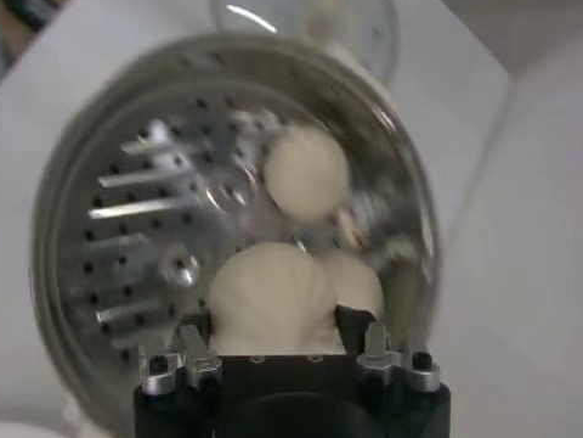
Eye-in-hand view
How far is the surface at (x=423, y=208) from where the picture was taken, in m? No need to be exact. Leave out the unit. -> 0.34
distance camera the surface at (x=41, y=230)
Report lengths in m. No need to be exact. Leave out the unit. -> 0.23
what depth is the surface at (x=38, y=130) at
Report lengths in m. No need to be exact. Leave out the unit. -> 0.40
Less than 0.06 m from the camera: is that where the surface at (x=299, y=400) is? (Y/N) -> N.
Find the depth of the surface at (x=554, y=318). Report lengths in m. No need to be exact. Leave out the unit. -> 0.44
Determine whether the surface at (x=451, y=305) is located at a distance greater than 1 m from the camera. (Y/N) -> N.
